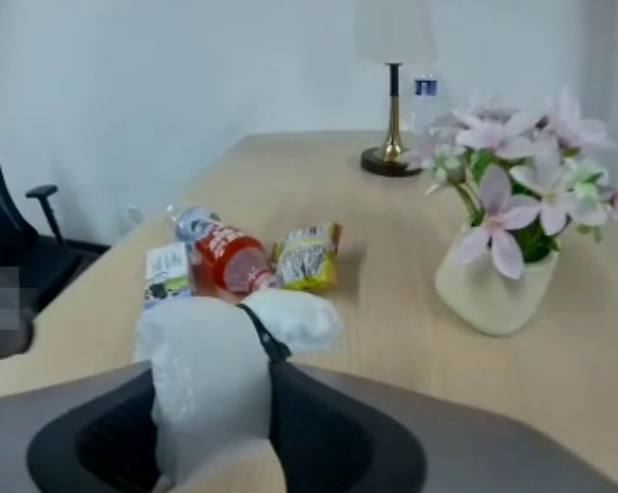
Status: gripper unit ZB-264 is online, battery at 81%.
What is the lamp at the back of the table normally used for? It is used to give light.
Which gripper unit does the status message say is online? The gripper unit that is online is ZB-264.
From the camera, how far is the wad at (x=204, y=374), in mm? Format: JSON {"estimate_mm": 86}
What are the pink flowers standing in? A cream-coloured vase
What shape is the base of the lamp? The base of the lamp is round.
